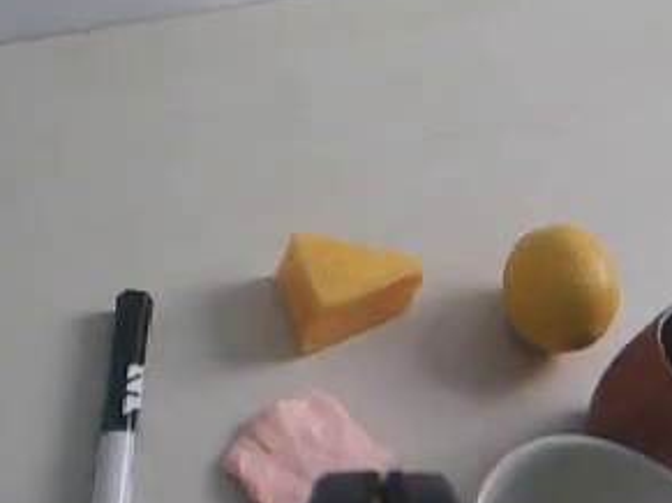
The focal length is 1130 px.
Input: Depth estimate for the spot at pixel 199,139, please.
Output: It's 62.8 centimetres away.
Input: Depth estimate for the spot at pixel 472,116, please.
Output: It's 71.1 centimetres away.
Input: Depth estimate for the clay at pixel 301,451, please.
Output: It's 50.2 centimetres away.
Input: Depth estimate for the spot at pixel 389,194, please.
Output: It's 64.1 centimetres away.
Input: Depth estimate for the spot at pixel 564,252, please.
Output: It's 56.5 centimetres away.
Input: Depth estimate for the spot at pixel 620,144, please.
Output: It's 73.5 centimetres away.
